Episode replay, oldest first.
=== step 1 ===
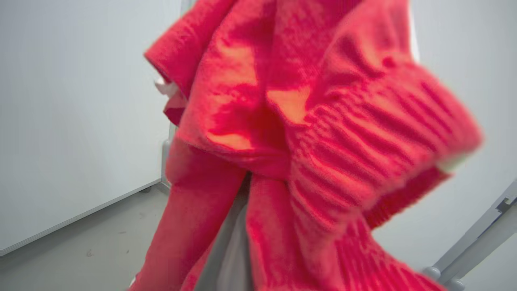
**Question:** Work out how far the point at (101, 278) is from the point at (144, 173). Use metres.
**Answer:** 0.323 meters.

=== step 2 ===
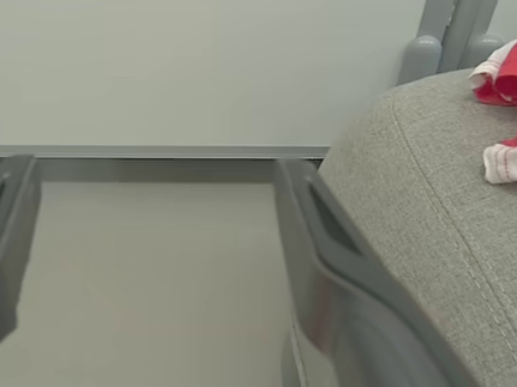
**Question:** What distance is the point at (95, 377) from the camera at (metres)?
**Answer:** 0.601 meters.

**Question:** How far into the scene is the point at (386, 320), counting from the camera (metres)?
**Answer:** 0.078 meters.

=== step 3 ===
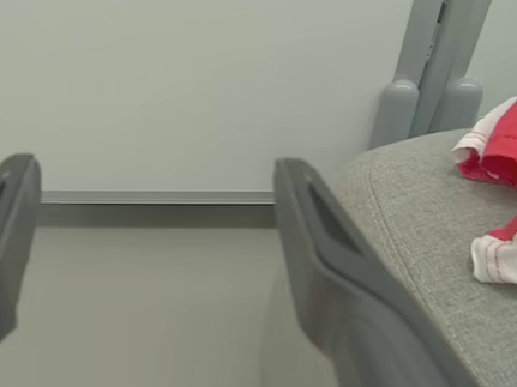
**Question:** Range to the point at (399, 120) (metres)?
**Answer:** 0.696 meters.

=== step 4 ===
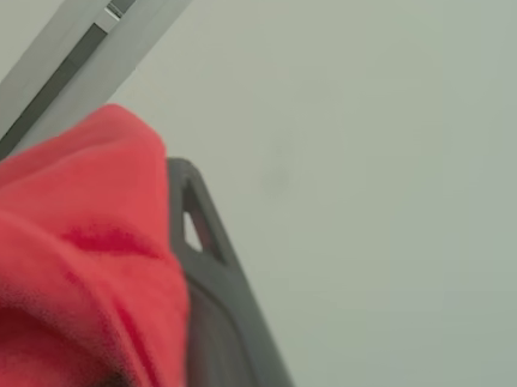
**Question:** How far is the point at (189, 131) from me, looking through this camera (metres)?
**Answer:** 0.593 meters.

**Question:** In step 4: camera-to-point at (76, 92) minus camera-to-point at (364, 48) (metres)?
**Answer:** -0.111 meters.

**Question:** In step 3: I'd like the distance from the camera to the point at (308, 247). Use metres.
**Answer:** 0.090 meters.

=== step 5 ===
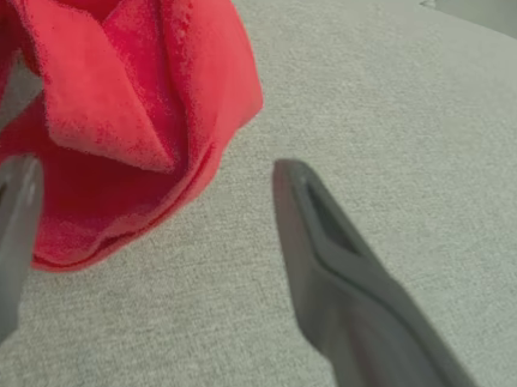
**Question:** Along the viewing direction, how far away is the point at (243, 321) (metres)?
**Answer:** 0.216 meters.

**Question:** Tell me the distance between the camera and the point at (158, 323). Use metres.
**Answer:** 0.191 meters.

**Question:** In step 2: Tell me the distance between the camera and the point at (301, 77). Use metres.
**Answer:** 0.727 meters.

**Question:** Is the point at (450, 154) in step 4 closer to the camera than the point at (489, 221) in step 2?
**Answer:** No.

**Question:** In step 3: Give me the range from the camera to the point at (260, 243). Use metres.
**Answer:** 0.796 meters.

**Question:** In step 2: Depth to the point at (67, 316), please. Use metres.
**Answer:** 0.649 meters.

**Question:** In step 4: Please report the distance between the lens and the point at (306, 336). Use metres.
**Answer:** 0.809 meters.

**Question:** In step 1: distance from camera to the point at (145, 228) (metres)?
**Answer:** 0.676 meters.

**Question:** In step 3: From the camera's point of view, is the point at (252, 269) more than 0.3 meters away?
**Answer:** Yes.

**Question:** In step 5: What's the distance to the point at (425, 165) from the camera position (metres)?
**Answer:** 0.394 meters.

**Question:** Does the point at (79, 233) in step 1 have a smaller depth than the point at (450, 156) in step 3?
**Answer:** No.

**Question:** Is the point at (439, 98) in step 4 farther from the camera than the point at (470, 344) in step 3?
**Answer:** Yes.

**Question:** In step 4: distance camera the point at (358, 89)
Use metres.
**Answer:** 0.660 meters.

